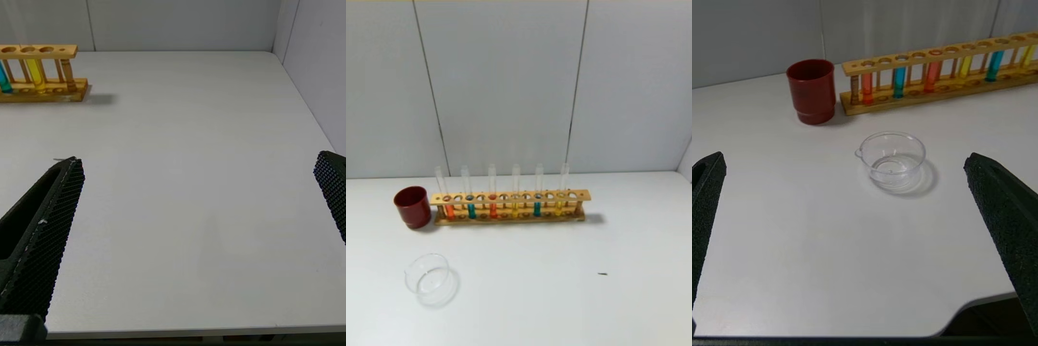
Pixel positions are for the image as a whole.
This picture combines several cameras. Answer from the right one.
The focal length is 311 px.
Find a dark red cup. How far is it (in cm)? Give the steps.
Pixel: (811, 90)
Edges: (809, 59), (813, 125)
Apparent size = sqrt((813 - 809)^2 + (125 - 59)^2) = 66 px
Actual size ≈ 11.6 cm
Distance = focal length * actual size / apparent size = 311 * 11.6 / 66 = 54.7 cm
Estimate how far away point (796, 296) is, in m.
0.331
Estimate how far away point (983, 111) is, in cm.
52.4
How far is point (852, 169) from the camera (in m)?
0.460
